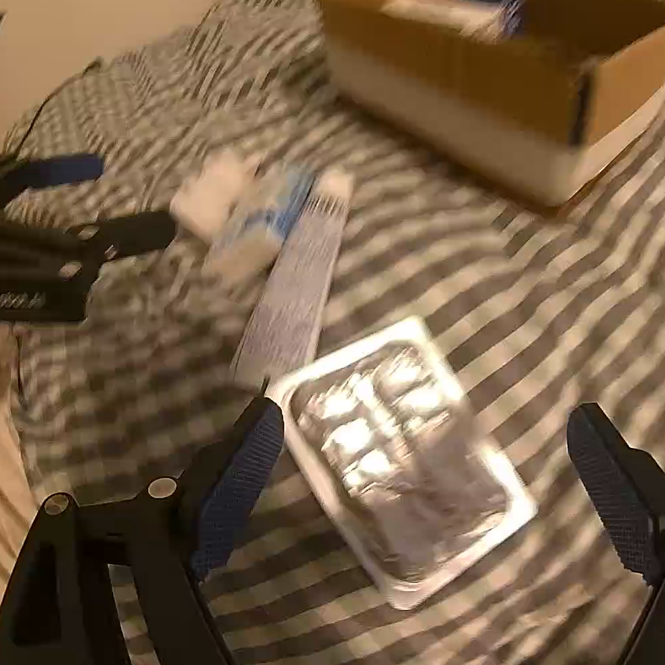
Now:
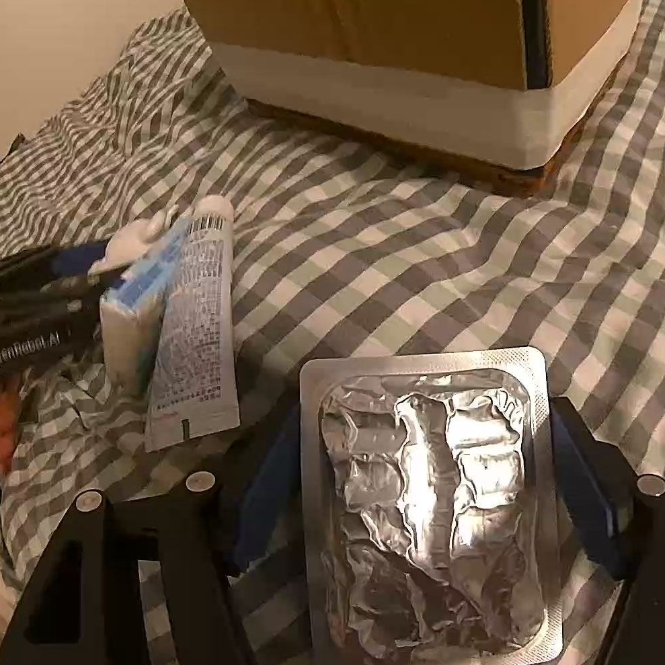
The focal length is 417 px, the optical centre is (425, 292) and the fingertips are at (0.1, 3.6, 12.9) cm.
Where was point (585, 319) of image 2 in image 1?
[570, 309]
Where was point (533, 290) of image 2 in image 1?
[540, 282]
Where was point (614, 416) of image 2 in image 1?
[579, 376]
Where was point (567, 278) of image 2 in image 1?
[565, 281]
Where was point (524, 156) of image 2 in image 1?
[551, 194]
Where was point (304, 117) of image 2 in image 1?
[390, 117]
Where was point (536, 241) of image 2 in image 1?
[548, 253]
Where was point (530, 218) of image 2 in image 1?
[546, 236]
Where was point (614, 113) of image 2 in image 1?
[625, 174]
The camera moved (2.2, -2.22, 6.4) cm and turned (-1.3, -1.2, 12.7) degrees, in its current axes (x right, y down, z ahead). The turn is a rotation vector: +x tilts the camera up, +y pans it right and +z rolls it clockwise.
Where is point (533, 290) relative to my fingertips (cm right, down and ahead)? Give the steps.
Same point in image 1: (540, 282)
Lens distortion: small
Corrected for the turn = (540, 282) rotated by (1.3, 1.2, -12.7) degrees = (543, 246)
Shift in y = 246 − 290 = -44 px
Pixels from centre = 246 − 292 = -46 px
Depth = (focal length × move down − pixels from centre × move ahead) / shift = (417 × (-2.22) − (-46) × 6.4) / (-44) = (-925.74 − (-294.4)) / (-44) = -631.34 / (-44) = 14.3 cm
Right of the camera = (x − centre x) × depth / focal length = (533 − 425) × 14.3 / 417 = 3.7 cm
Down from the camera = (y − centre y) × depth / focal length = (290 − 292) × 14.3 / 417 = -0.1 cm
From the fingertips = (right, down, depth) − fingertips = (3.7, -0.1, 14.3) − (0.1, 3.6, 12.9) = (3.6, -3.7, 1.4) cm
Between the fingers? no
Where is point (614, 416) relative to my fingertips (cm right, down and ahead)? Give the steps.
Same point in image 1: (579, 376)
Lens distortion: too large to triangulate
Depth by eye ≈ 11.5 cm
Right of the camera ≈ 5.8 cm
Down from the camera ≈ 3.8 cm
From the fingertips = (right, down, depth) − fingertips = (5.8, 3.8, 11.5) − (0.1, 3.6, 12.9) = (5.7, 0.2, -1.4) cm
Between the fingers? no
